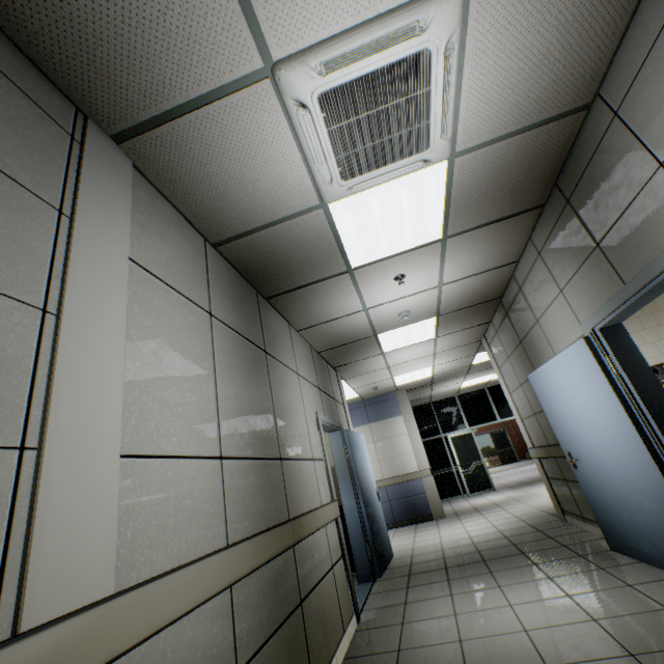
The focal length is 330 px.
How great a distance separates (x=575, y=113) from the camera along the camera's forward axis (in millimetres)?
2361

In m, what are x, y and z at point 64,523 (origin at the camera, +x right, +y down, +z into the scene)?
(-0.84, 0.60, 1.04)

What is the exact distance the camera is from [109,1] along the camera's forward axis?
1373 millimetres

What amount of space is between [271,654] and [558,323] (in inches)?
153

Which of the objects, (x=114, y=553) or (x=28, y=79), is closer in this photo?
(x=114, y=553)

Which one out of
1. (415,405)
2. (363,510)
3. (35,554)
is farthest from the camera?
(415,405)

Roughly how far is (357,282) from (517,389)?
149 inches

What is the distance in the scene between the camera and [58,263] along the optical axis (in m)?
1.33

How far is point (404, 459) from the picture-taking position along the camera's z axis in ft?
28.9

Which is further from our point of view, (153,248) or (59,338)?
(153,248)

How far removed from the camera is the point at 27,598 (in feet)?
2.95

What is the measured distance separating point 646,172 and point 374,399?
26.4 feet

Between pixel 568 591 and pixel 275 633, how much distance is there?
8.93ft

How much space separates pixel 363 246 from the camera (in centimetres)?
320

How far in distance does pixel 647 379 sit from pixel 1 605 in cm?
404

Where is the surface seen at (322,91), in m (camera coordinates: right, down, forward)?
(-0.05, -1.31, 1.81)

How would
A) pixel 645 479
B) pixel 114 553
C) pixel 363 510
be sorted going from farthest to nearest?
pixel 363 510 → pixel 645 479 → pixel 114 553

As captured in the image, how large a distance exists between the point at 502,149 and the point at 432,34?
1148 mm

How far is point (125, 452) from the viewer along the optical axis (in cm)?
137

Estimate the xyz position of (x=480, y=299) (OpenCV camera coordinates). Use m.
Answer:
(2.22, -0.49, 4.94)

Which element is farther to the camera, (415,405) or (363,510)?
(415,405)

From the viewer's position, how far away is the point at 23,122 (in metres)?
1.37

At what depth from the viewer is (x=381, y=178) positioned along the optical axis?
2.44 m
